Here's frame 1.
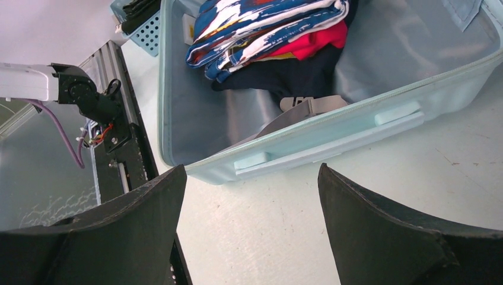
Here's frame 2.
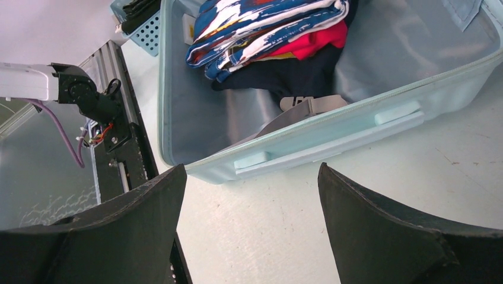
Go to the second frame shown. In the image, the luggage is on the right.
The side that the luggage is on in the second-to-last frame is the right.
